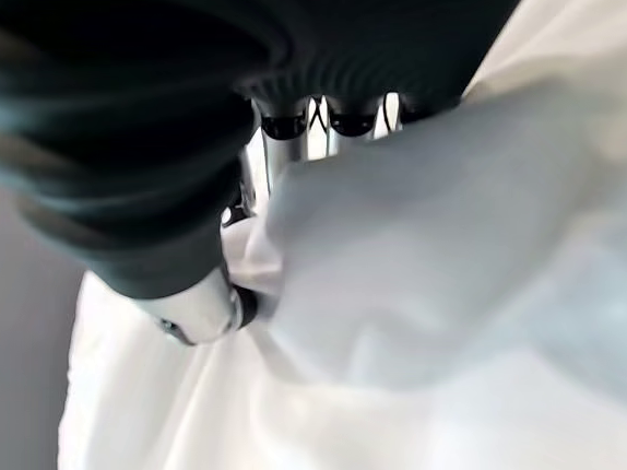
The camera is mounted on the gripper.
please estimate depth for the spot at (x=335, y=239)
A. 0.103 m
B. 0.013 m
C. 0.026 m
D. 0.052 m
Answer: A.
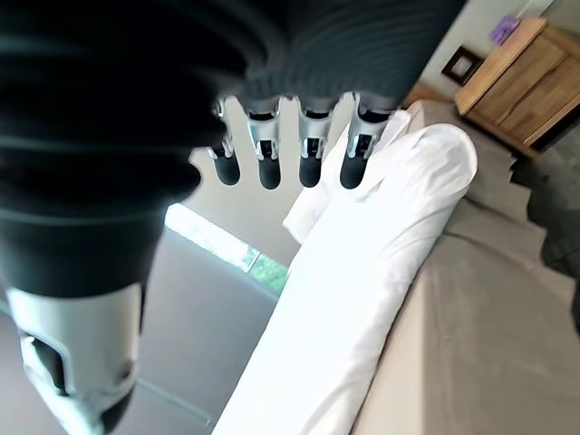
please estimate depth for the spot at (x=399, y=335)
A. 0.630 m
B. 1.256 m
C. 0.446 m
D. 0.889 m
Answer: C.
